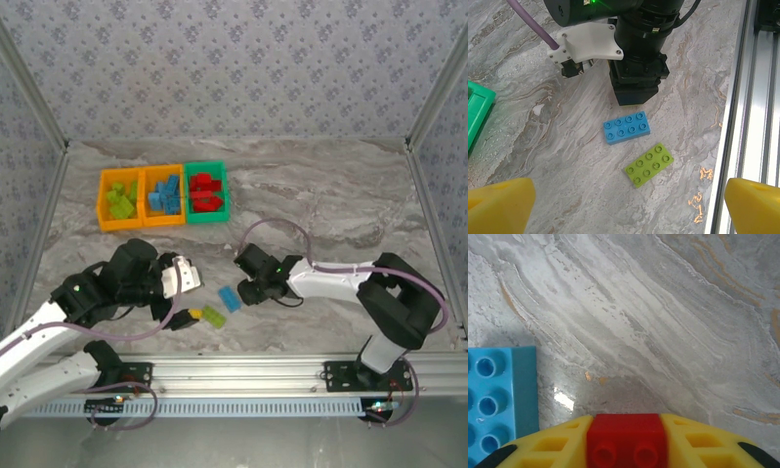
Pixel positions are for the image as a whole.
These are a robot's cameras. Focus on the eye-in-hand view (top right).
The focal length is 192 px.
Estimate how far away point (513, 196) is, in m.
0.08
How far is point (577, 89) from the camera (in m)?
0.33
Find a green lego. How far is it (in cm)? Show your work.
Pixel: (649, 164)
Opposite edges: (629, 179), (667, 150)
Span in the image = sqrt((667 - 629)**2 + (179 - 150)**2) = 48 px
True span ~ 6.5 cm
Distance = focal length * true span / span in the image = 192 * 6.5 / 48 = 26.0 cm
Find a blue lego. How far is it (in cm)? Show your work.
Pixel: (627, 127)
Opposite edges: (604, 134), (647, 122)
Span in the image = sqrt((647 - 604)**2 + (134 - 122)**2) = 45 px
True span ~ 6.4 cm
Distance = focal length * true span / span in the image = 192 * 6.4 / 45 = 27.3 cm
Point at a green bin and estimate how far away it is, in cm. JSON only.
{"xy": [477, 107], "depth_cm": 29.8}
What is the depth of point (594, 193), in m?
0.27
